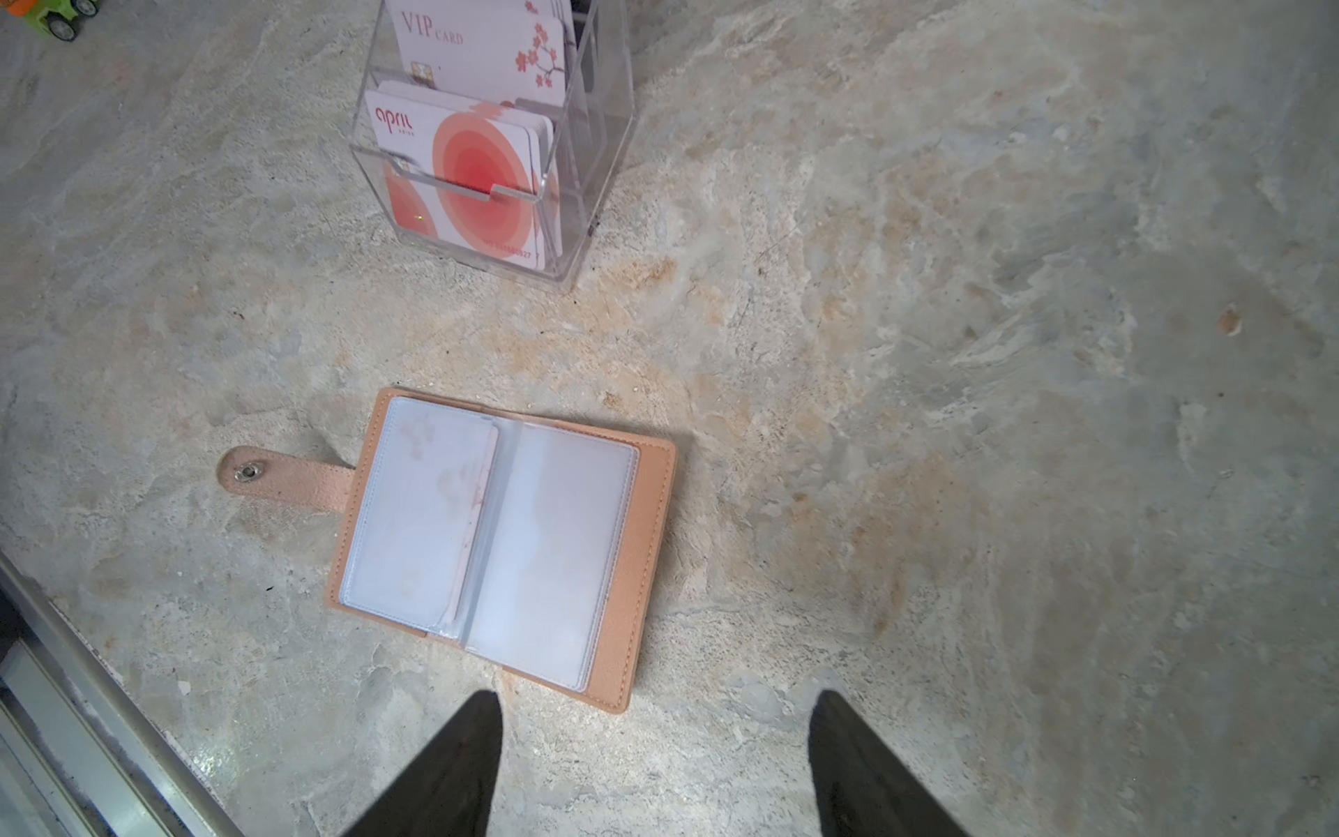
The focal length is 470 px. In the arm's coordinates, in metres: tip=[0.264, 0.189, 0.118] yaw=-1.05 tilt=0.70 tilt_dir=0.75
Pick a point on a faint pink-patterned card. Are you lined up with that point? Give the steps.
Faint pink-patterned card: at (485, 54)
Spot straight below the gripper: (699, 629)
Gap right in the image ≈ -0.081 m
Gap up in the image ≈ 0.219 m
Image right, in the arm's axes = (cos(yaw), sin(yaw)) = (cos(-1.05), sin(-1.05)) = (0.498, -0.867)
Image up, in the arm's axes = (-sin(yaw), cos(yaw)) = (0.867, 0.498)
Move = gap right × image right + gap up × image up = -0.081 × (0.498, -0.867) + 0.219 × (0.867, 0.498) = (0.150, 0.179) m
Target = tip + move = (0.264, 0.189) + (0.150, 0.179) = (0.414, 0.368) m
Length of the move = √(0.150² + 0.179²) = 0.234 m
Lined up (within 0.02 m)? 0.234 ≥ 0.02, so no
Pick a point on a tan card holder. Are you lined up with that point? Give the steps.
Tan card holder: at (537, 498)
Spot straight below the gripper: (699, 629)
Gap right in the image ≈ -0.071 m
Gap up in the image ≈ 0.051 m
Image right, in the arm's axes = (cos(yaw), sin(yaw)) = (cos(-1.05), sin(-1.05)) = (0.498, -0.867)
Image up, in the arm's axes = (-sin(yaw), cos(yaw)) = (0.867, 0.498)
Move = gap right × image right + gap up × image up = -0.071 × (0.498, -0.867) + 0.051 × (0.867, 0.498) = (0.009, 0.087) m
Target = tip + move = (0.264, 0.189) + (0.009, 0.087) = (0.273, 0.276) m
Length of the move = √(0.009² + 0.087²) = 0.087 m
Lined up (within 0.02 m)? 0.087 ≥ 0.02, so no
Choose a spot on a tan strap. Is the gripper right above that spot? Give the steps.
Tan strap: at (258, 472)
Spot straight below the gripper: (699, 629)
Gap right in the image ≈ -0.218 m
Gap up in the image ≈ 0.065 m
Image right, in the arm's axes = (cos(yaw), sin(yaw)) = (cos(-1.05), sin(-1.05)) = (0.498, -0.867)
Image up, in the arm's axes = (-sin(yaw), cos(yaw)) = (0.867, 0.498)
Move = gap right × image right + gap up × image up = -0.218 × (0.498, -0.867) + 0.065 × (0.867, 0.498) = (-0.052, 0.221) m
Target = tip + move = (0.264, 0.189) + (-0.052, 0.221) = (0.212, 0.410) m
Length of the move = √((-0.052)² + 0.221²) = 0.227 m
Lined up (within 0.02 m)? 0.227 ≥ 0.02, so no
